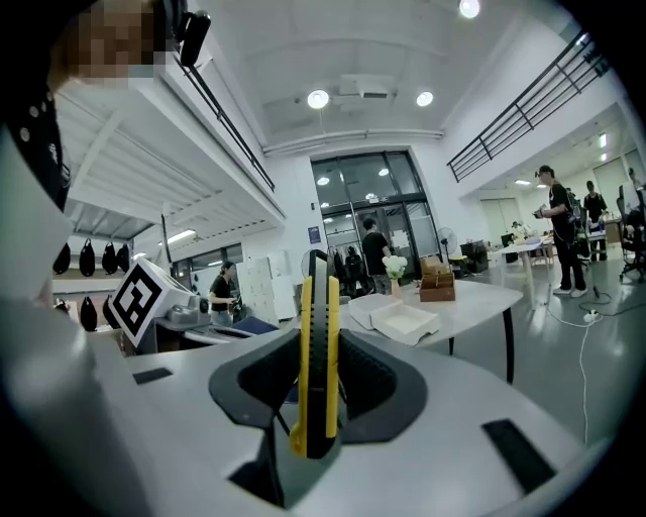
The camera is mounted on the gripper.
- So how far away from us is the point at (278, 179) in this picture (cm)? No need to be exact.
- Its depth is about 414 centimeters.
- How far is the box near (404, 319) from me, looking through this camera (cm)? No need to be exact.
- 61 centimeters from the camera.
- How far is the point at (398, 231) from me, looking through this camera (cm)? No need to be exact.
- Close to 428 centimeters.
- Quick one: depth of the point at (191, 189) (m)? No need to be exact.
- About 1.82 meters.
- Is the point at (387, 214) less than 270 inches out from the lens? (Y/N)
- Y
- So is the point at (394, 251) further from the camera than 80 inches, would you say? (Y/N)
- Y
